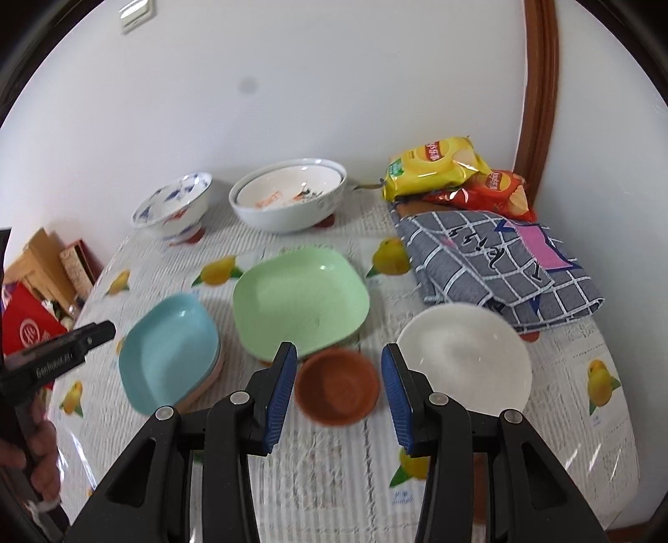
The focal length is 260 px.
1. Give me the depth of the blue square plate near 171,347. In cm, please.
about 26.0 centimetres
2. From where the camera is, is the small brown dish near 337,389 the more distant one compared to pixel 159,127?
no
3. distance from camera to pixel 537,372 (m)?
about 0.211 metres
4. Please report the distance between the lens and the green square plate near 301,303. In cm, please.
about 30.3 centimetres
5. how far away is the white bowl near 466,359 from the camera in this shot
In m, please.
about 0.217 metres
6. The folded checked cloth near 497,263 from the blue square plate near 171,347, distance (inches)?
about 16.6 inches
